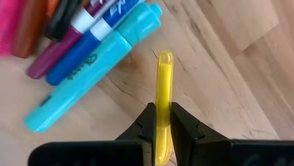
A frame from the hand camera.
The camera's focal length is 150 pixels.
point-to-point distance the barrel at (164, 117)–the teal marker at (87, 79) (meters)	0.059
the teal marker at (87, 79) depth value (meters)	0.104
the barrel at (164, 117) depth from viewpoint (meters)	0.100
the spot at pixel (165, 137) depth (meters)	0.104
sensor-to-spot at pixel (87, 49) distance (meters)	0.101
